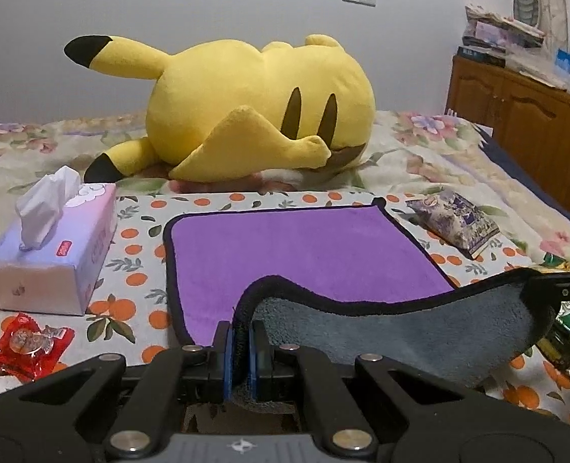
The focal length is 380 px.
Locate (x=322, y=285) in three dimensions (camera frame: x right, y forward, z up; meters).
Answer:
(0.036, 0.358, -0.051)

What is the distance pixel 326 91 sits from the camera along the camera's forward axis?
0.568 meters

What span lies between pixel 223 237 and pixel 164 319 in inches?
5.33

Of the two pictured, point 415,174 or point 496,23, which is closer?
point 415,174

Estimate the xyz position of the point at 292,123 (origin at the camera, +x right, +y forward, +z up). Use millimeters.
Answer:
(13, 573, 168)

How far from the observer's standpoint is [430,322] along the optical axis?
23.2 cm

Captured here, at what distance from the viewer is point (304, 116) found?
1.878ft

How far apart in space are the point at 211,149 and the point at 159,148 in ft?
0.408

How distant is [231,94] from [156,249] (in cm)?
26.8

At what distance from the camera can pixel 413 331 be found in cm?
22.7

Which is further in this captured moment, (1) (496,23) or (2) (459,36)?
(2) (459,36)

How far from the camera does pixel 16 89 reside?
125.2cm

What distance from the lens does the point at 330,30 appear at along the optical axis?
4.969ft

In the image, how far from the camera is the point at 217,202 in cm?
48.5

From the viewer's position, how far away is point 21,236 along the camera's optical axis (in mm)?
243

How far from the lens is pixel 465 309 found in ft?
0.794

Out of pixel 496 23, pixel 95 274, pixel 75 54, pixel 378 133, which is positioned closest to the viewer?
pixel 95 274

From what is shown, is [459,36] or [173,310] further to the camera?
[459,36]

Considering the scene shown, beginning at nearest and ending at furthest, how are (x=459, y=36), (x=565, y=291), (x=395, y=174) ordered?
(x=565, y=291), (x=395, y=174), (x=459, y=36)

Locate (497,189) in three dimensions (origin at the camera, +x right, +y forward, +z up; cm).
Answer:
(46.3, 71.7, 9.3)

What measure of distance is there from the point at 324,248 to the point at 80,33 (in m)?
1.465

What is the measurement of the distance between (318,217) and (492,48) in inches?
64.35

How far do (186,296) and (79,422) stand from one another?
0.265 metres
